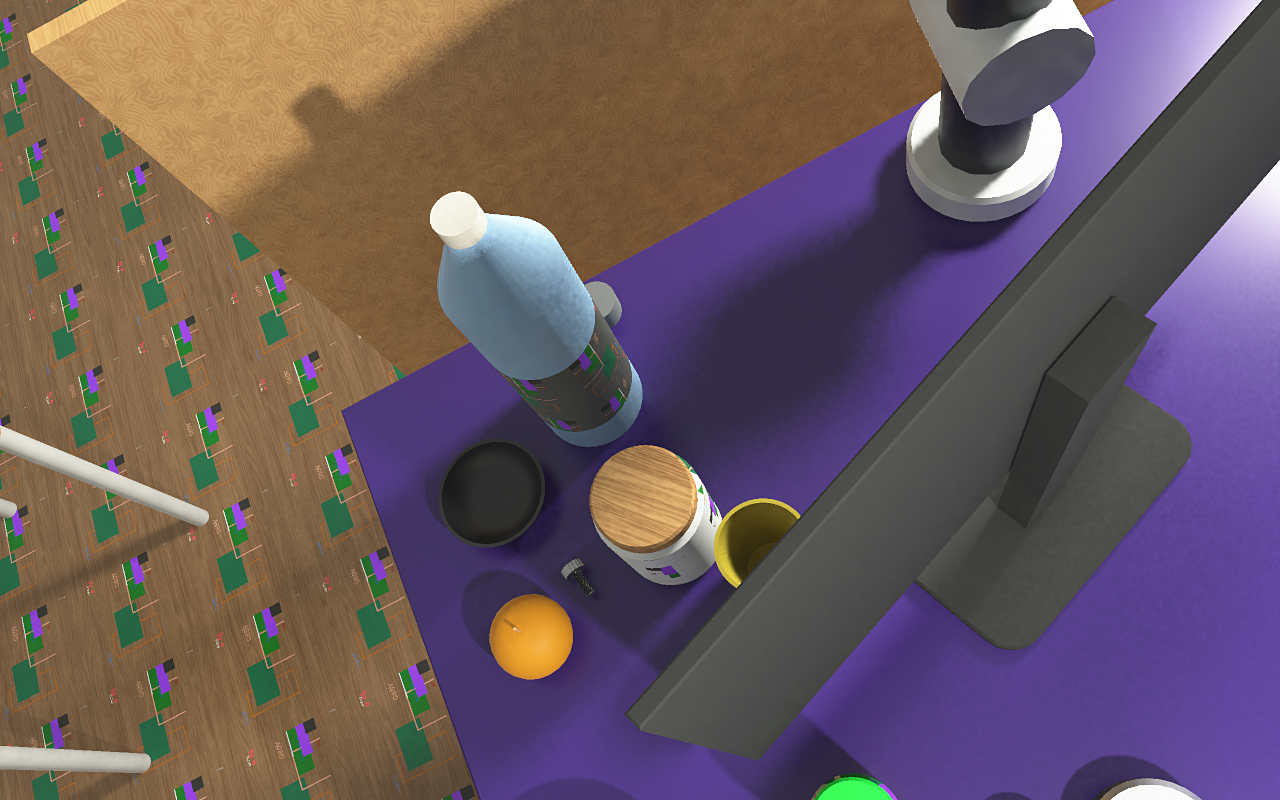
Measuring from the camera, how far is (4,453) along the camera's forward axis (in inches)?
71.83

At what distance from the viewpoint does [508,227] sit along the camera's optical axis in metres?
0.641

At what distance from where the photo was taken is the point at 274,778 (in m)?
1.506

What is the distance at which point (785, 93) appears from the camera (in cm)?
113.0

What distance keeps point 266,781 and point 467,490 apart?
885 millimetres

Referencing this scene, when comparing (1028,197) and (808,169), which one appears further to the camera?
(808,169)

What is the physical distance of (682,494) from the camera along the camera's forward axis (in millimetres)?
716

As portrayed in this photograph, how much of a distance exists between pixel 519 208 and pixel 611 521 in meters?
0.492

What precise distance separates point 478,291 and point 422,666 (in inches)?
39.81

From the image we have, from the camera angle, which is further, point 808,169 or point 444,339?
point 444,339

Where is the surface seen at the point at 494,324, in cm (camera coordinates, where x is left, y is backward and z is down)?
(9.3, -65.7, -4.8)

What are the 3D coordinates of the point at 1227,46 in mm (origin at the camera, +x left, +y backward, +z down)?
(-224, -394, -135)

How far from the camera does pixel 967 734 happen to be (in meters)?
0.733

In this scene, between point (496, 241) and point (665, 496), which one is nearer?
point (496, 241)

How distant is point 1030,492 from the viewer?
69.1 centimetres

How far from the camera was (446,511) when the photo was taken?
86.0 cm

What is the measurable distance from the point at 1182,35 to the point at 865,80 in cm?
35.9
